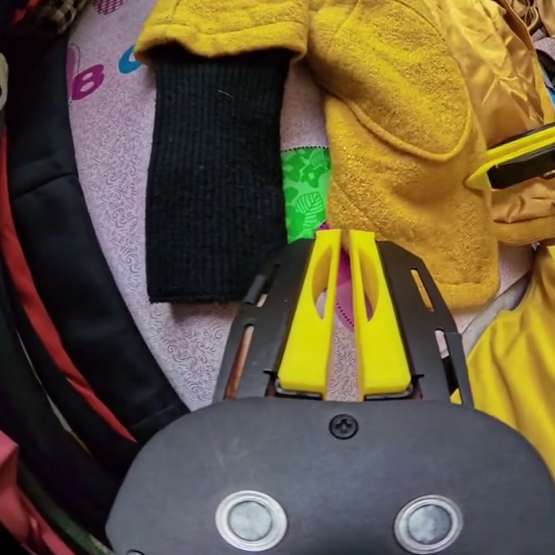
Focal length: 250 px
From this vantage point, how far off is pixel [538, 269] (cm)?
About 22.2 cm from the camera.
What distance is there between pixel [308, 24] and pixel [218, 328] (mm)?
266 mm
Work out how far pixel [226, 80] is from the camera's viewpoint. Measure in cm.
16.4 cm from the camera.
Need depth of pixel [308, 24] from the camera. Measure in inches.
Approximately 5.7 in.
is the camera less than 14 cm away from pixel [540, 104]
no
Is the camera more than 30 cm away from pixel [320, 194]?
no
